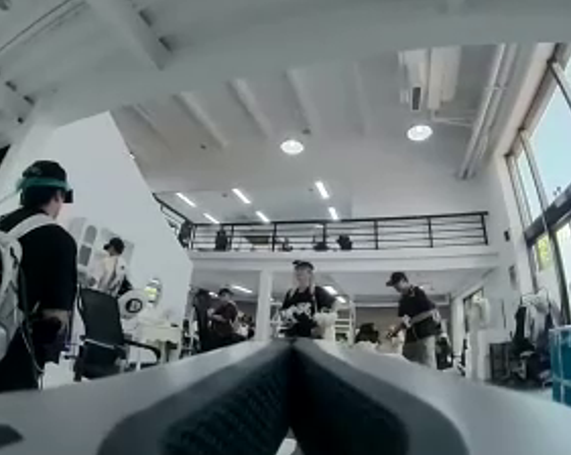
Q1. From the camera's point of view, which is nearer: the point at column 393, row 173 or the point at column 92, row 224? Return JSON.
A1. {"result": "point at column 92, row 224"}

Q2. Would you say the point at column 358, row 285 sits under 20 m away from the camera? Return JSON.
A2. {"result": true}

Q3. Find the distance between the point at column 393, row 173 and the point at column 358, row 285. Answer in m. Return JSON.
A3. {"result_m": 2.72}

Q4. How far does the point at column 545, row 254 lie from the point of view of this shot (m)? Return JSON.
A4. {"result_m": 4.50}

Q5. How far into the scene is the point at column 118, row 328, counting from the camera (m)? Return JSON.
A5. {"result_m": 2.24}

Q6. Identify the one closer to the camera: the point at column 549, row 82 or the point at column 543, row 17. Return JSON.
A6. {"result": "point at column 543, row 17"}

